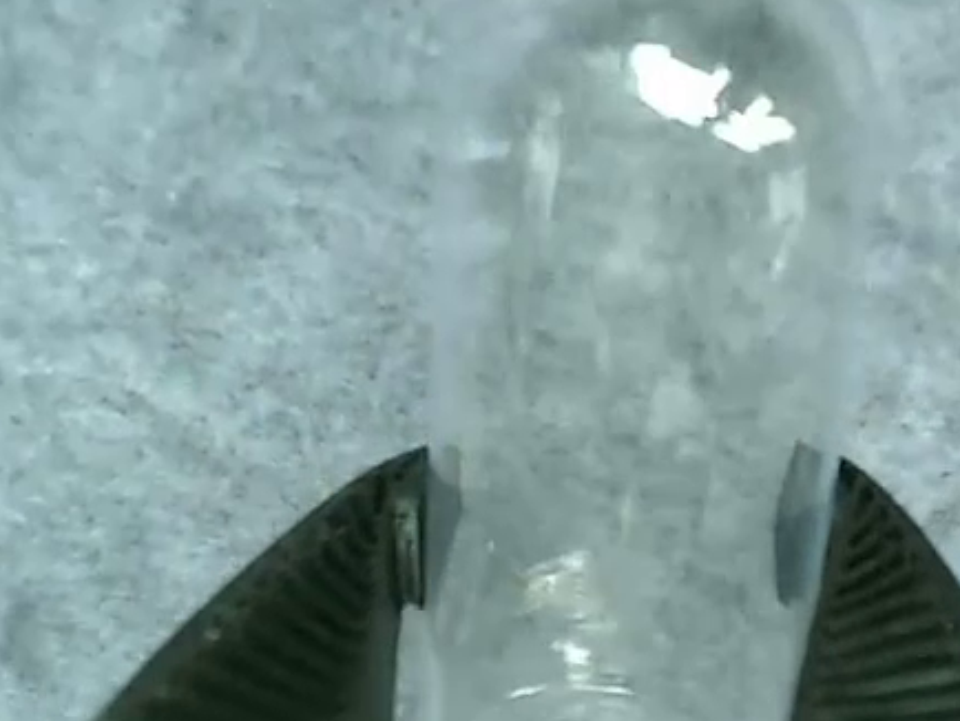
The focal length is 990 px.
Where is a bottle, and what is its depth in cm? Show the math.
Position in the image: (651, 193)
Endpoints: (435, 287), (853, 298)
Span in the image = sqrt((853 - 435)^2 + (298 - 287)^2) = 418 px
Actual span ≈ 5.1 cm
Depth = focal length * actual span / span in the image = 990 * 5.1 / 418 = 12.1 cm
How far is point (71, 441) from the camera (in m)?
0.14
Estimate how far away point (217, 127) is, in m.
0.12
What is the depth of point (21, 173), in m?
0.12
